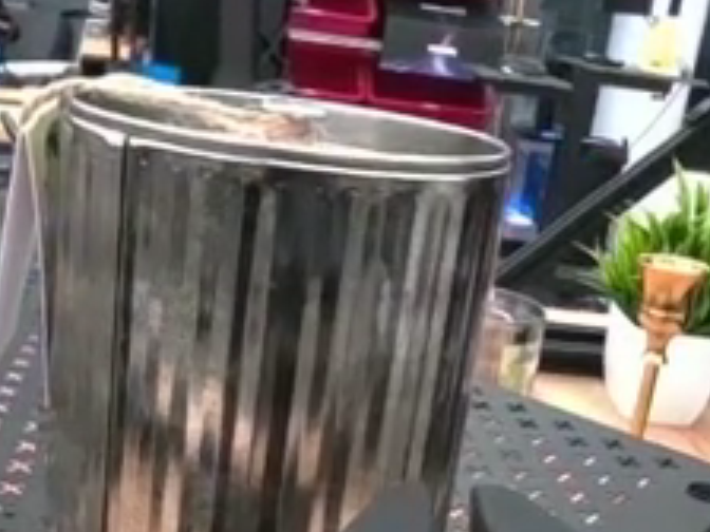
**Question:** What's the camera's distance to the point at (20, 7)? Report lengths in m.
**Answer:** approximately 3.357 m

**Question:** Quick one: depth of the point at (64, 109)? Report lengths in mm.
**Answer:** approximately 154 mm

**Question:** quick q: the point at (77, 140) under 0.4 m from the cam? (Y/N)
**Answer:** Y

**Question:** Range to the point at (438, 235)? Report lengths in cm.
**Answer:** approximately 15.1 cm

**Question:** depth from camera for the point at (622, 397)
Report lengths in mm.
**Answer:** approximately 719 mm

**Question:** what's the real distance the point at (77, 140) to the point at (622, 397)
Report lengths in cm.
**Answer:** approximately 62.3 cm

